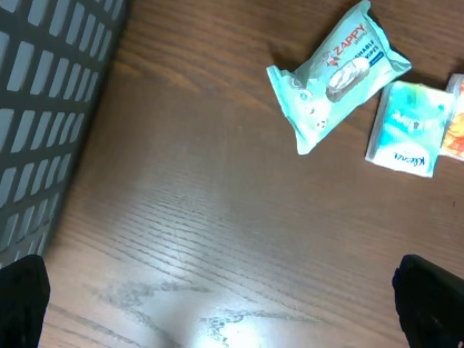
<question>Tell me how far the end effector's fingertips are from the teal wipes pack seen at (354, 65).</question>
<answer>0.252 meters.</answer>
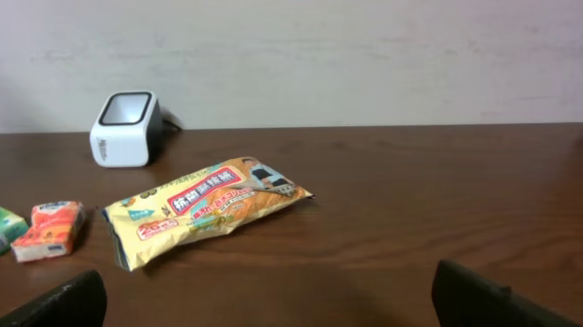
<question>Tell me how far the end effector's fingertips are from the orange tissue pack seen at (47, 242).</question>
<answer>0.320 meters.</answer>
